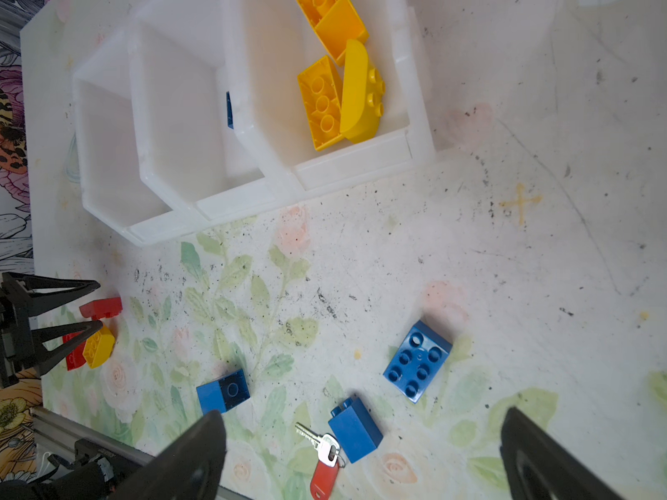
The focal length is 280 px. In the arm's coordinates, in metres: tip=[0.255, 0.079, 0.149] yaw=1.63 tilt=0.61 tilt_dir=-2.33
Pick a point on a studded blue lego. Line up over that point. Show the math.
Studded blue lego: at (424, 351)
Where the gripper would land: (442, 324)
Offset right in the picture ~ -0.010 m
Offset up in the picture ~ -0.016 m
Picture right, in the arm's axes = (cos(yaw), sin(yaw)) = (cos(1.63), sin(1.63)) = (-0.059, 0.998)
Picture up, in the arm's axes = (-sin(yaw), cos(yaw)) = (-0.998, -0.059)
Move = offset right * picture right + offset up * picture up = -0.010 * (-0.059, 0.998) + (-0.016) * (-0.998, -0.059) = (0.017, -0.009) m
Target = tip + move = (0.255, 0.079) + (0.017, -0.009) = (0.272, 0.070) m
Length of the move = sqrt(0.017**2 + (-0.009)**2) = 0.019 m
Lined up before the move (within 0.02 m)? 0.019 < 0.02, so yes
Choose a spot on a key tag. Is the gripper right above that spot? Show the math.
Key tag: at (324, 478)
Where the gripper would land: (442, 324)
Offset right in the picture ~ -0.108 m
Offset up in the picture ~ -0.149 m
Picture right, in the arm's axes = (cos(yaw), sin(yaw)) = (cos(1.63), sin(1.63)) = (-0.059, 0.998)
Picture up, in the arm's axes = (-sin(yaw), cos(yaw)) = (-0.998, -0.059)
Move = offset right * picture right + offset up * picture up = -0.108 * (-0.059, 0.998) + (-0.149) * (-0.998, -0.059) = (0.155, -0.099) m
Target = tip + move = (0.255, 0.079) + (0.155, -0.099) = (0.410, -0.020) m
Length of the move = sqrt(0.155**2 + (-0.099)**2) = 0.184 m
Lined up (within 0.02 m)? 0.184 >= 0.02, so no
